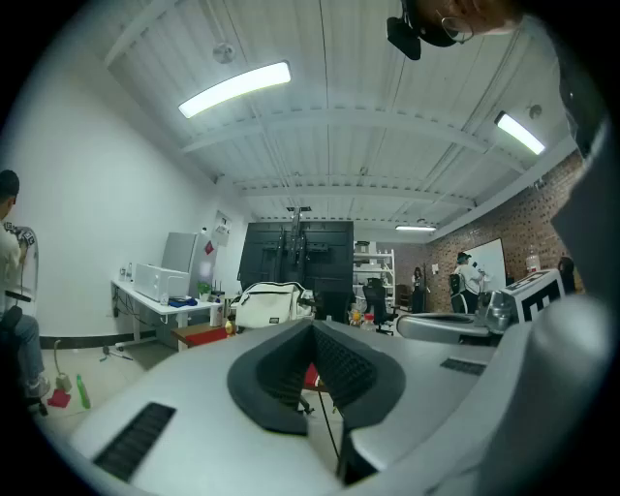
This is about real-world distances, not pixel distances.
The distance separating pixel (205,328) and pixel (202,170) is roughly 274.5 cm.
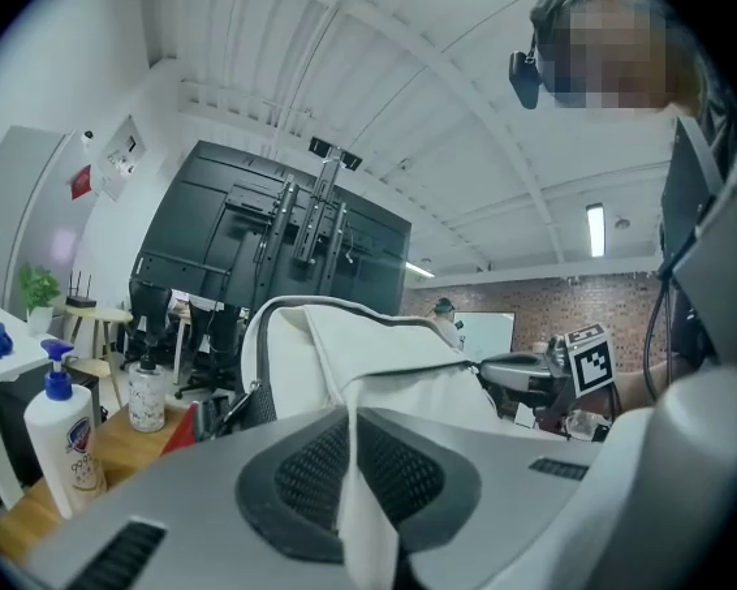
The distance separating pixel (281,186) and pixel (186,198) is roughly 41.5 cm.
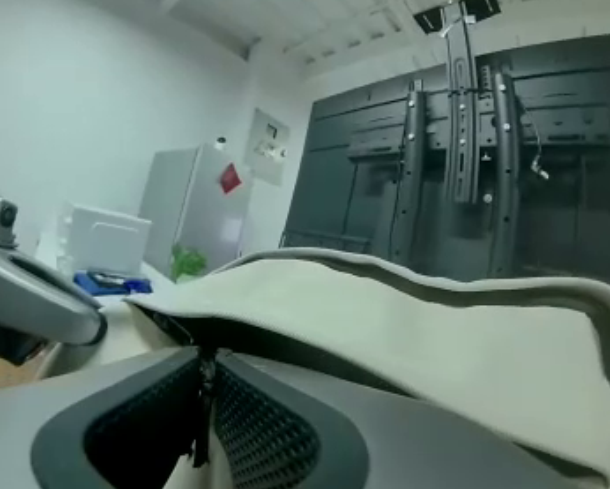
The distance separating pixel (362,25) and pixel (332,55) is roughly 50.0 cm.
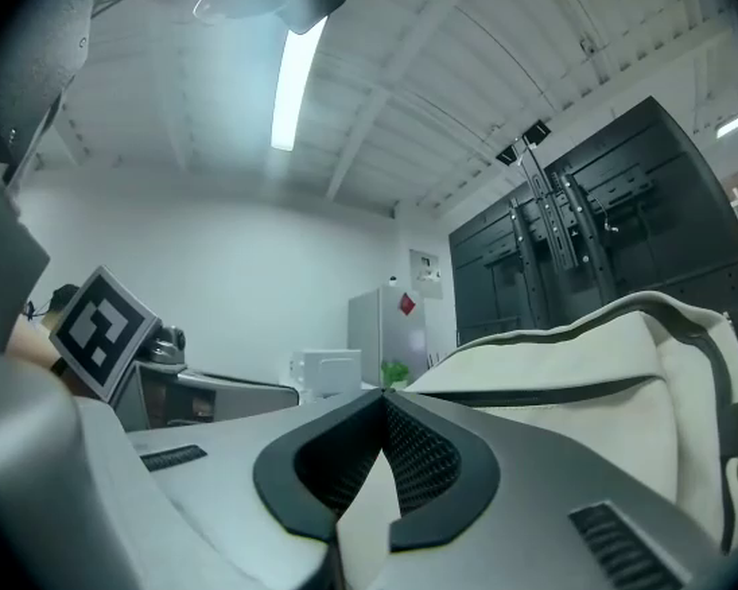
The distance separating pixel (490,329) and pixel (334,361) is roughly 77.1 cm.
